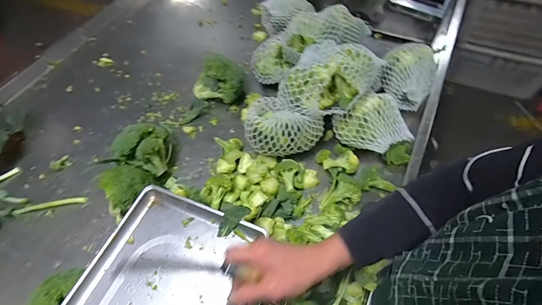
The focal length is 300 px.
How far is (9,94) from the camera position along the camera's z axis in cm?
85.4

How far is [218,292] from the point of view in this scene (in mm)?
438

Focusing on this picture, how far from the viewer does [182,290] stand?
1.468 feet

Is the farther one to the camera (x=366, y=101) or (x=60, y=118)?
(x=60, y=118)

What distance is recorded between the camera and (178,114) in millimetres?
787

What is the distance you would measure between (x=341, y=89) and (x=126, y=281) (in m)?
0.518

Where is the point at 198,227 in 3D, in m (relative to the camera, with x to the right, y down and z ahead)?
(-0.119, 0.123, 0.494)

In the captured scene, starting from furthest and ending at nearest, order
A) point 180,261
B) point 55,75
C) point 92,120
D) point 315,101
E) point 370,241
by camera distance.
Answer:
point 55,75
point 92,120
point 315,101
point 180,261
point 370,241

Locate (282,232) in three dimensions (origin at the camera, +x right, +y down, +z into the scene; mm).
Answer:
(22, 146, 550)

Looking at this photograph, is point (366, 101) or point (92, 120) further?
point (92, 120)

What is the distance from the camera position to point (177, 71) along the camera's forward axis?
892mm

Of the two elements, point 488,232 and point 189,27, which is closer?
point 488,232

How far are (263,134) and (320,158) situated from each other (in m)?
0.142

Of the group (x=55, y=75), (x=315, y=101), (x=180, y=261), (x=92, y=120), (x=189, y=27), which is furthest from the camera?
(x=189, y=27)

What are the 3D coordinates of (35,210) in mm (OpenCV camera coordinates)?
(-505, 124, 646)

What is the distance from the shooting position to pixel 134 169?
23.12 inches

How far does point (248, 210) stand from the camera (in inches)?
20.01

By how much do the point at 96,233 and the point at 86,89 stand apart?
0.437 m

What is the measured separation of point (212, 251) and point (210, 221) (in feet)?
0.155

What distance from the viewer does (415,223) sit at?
362mm

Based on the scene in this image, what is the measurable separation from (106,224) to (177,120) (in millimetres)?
297

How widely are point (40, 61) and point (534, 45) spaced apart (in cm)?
210.1

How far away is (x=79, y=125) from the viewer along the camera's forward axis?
2.537ft
